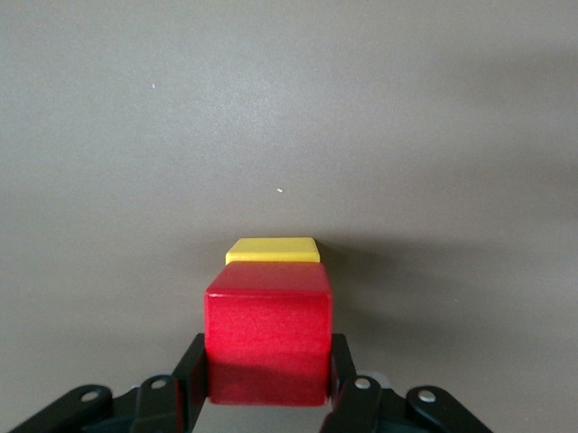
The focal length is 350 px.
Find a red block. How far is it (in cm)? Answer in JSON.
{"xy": [267, 310], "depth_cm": 13.6}
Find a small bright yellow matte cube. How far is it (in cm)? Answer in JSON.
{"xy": [249, 248], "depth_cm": 19.2}
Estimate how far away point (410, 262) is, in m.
0.23
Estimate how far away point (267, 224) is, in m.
0.22
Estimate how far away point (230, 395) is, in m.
0.14
